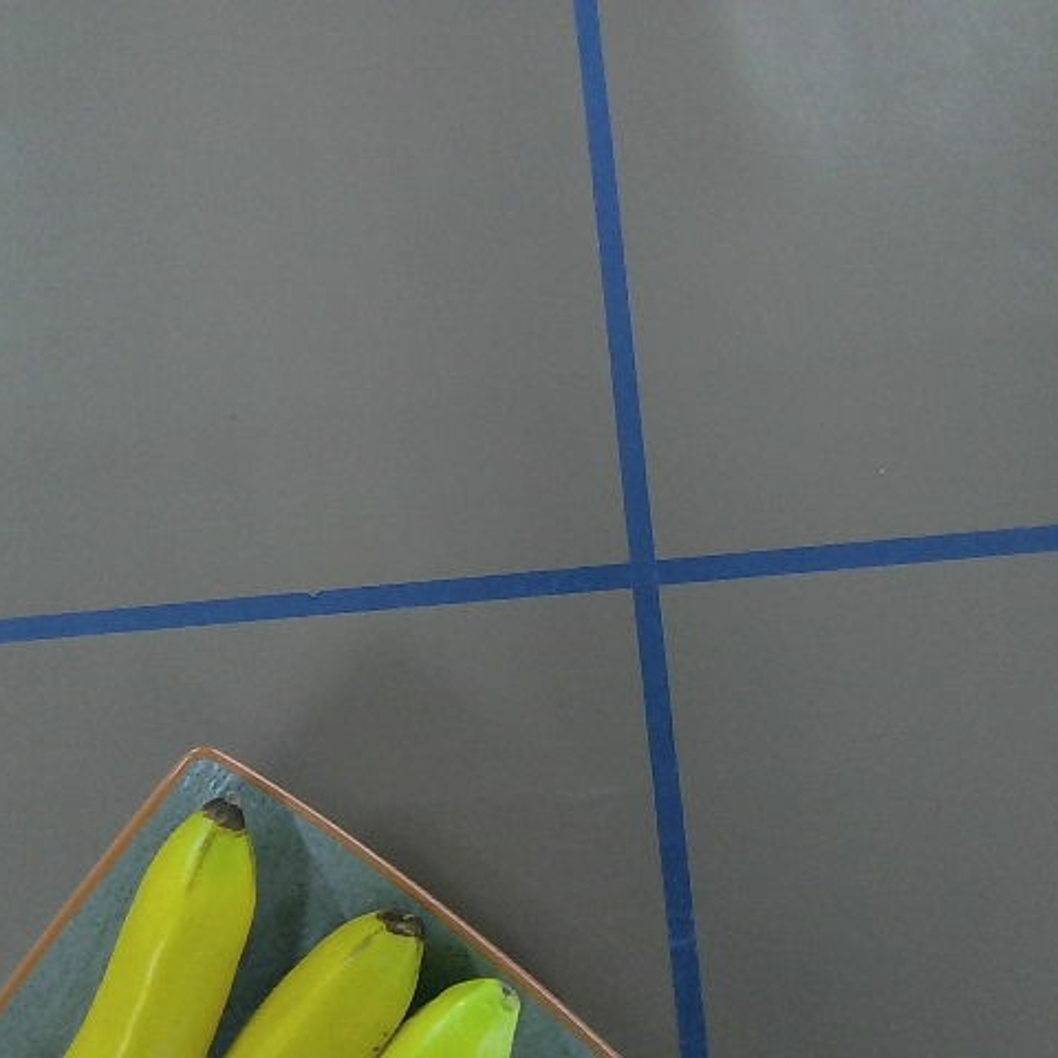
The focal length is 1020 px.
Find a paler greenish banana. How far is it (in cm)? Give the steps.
Position in the image: (472, 1019)
Edges: (408, 1018), (516, 1018)
Span in pixels = 516 - 408 = 108 px
True span ≈ 3.4 cm
Depth = focal length · true span / span in pixels = 1020 · 3.4 / 108 = 32.1 cm
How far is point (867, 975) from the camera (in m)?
0.37
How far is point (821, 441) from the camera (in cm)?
40.7
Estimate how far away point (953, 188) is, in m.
0.42
